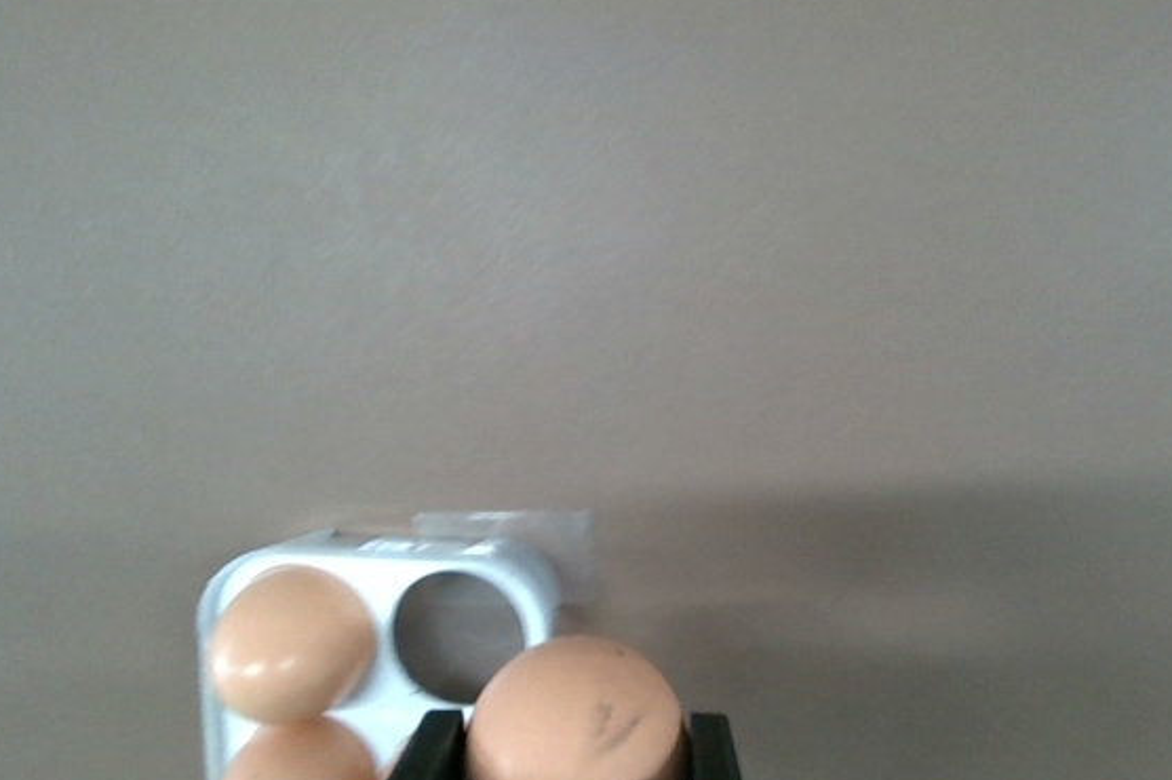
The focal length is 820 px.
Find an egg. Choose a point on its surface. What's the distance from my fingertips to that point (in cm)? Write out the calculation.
Where the fingertips would meet: at (579, 757), depth: about 16.4 cm
Egg: at (294, 639), depth: about 21.9 cm
Ahead = object depth - fingertip depth = 21.9 - 16.4 = 5.5 cm
Right of the fingertips: about -8.1 cm
Down from the fingertips: about -1.1 cm
Distance = sqrt(ahead^2 + right^2 + down^2) = sqrt(5.5^2 + (-8.1)^2 + (-1.1)^2) = 9.9 cm
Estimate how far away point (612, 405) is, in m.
0.260
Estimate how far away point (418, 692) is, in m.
0.244
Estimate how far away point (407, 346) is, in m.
0.261
